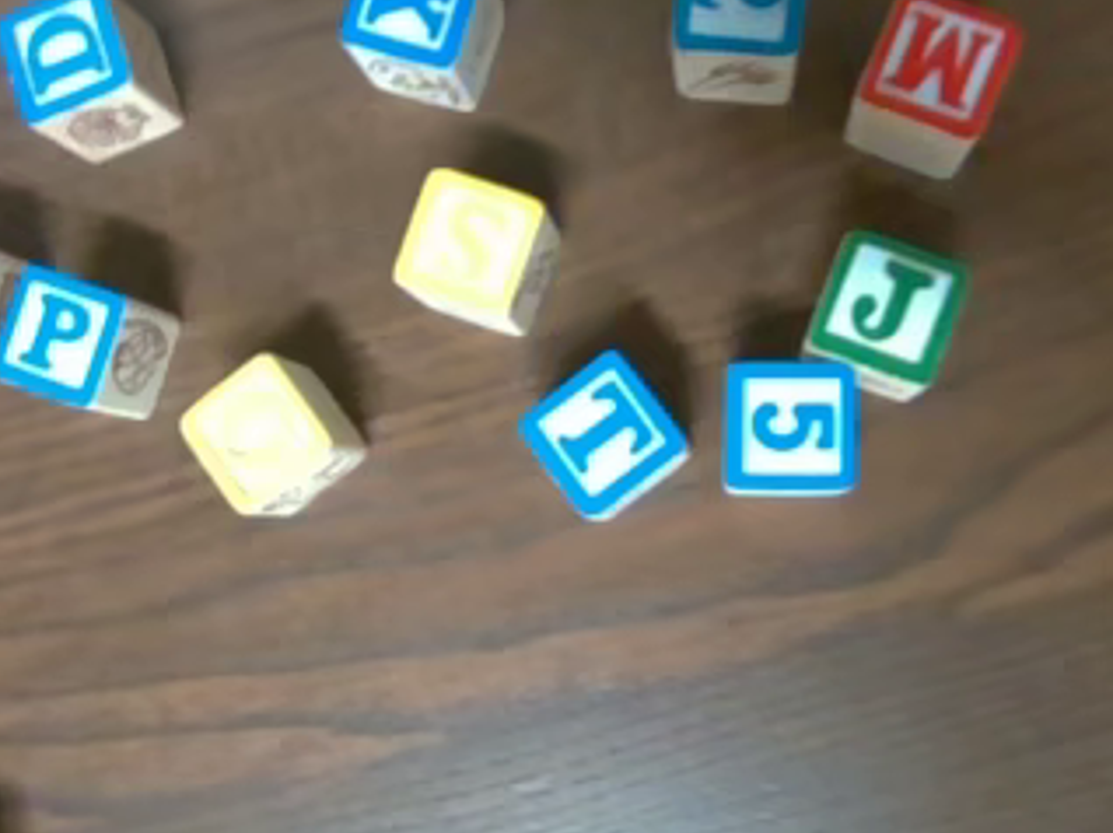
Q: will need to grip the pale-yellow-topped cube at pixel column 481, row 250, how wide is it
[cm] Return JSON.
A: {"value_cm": 3.6}
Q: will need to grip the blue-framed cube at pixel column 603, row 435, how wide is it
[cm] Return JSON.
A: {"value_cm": 3.0}
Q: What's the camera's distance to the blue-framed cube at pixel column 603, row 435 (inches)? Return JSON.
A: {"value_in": 10.6}
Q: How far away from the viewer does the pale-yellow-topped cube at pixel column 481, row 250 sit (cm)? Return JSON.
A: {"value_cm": 27.5}
